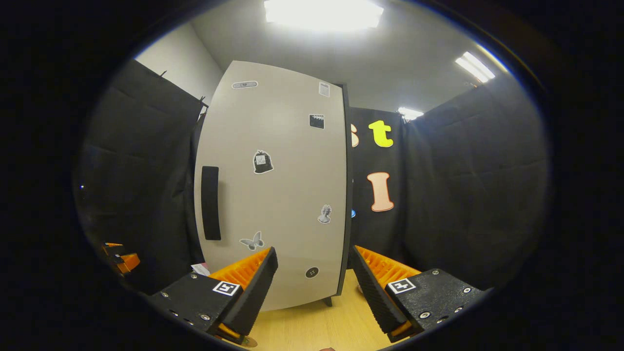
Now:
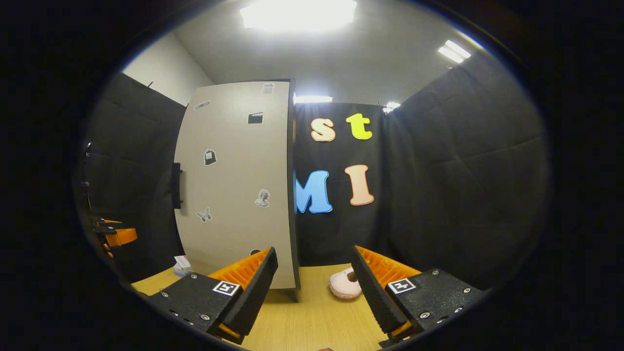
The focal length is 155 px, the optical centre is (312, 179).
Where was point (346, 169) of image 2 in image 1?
[368, 176]
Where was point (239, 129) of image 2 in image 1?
[299, 132]
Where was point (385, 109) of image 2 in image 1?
[404, 117]
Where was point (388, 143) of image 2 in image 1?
[408, 152]
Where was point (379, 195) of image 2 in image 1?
[398, 202]
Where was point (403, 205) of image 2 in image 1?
[420, 213]
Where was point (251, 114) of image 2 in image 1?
[312, 116]
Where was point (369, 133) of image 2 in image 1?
[390, 141]
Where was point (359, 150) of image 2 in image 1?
[380, 158]
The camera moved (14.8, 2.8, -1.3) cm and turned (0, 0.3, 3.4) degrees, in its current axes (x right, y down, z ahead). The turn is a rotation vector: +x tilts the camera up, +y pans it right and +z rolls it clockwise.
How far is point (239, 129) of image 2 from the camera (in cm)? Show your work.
Match in image 1: (299, 132)
Lens distortion: too large to triangulate
Depth by eye ≈ 35.1 cm
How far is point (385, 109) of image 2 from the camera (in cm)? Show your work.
Match in image 1: (404, 117)
Lens distortion: too large to triangulate
Depth by eye ≈ 117.1 cm
